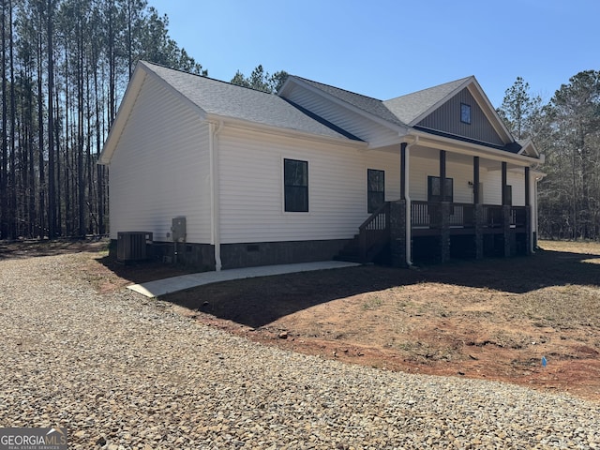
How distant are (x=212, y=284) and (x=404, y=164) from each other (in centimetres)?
695

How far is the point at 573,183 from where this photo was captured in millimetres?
30688

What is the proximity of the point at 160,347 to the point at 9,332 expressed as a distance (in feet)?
7.70

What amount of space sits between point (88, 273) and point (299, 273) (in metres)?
6.11

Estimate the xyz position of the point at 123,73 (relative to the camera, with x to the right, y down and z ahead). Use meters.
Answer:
(-12.72, -10.90, 29.36)

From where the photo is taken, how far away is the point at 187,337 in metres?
5.51

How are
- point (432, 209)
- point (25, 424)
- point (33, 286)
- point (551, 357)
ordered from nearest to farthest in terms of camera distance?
point (25, 424) → point (551, 357) → point (33, 286) → point (432, 209)

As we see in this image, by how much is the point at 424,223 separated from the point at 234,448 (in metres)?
11.5

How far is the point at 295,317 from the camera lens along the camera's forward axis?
6.61 meters

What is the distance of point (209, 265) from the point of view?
10664 millimetres

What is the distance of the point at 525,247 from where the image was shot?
17.3 meters

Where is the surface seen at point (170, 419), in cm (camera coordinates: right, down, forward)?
(-95, 143, 300)

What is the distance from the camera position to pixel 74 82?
2894 cm

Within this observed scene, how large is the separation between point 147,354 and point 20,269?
10330mm

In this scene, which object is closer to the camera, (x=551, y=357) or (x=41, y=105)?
(x=551, y=357)

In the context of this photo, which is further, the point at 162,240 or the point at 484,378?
the point at 162,240

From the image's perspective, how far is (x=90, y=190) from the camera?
101 feet

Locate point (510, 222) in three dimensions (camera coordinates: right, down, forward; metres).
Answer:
(8.55, -0.10, 16.56)

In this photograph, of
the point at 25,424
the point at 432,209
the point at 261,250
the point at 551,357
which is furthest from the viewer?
the point at 432,209

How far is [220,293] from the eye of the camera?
26.2ft

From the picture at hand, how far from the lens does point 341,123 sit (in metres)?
14.3

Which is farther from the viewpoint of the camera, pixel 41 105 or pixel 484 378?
pixel 41 105

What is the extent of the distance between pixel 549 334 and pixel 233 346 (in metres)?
4.46
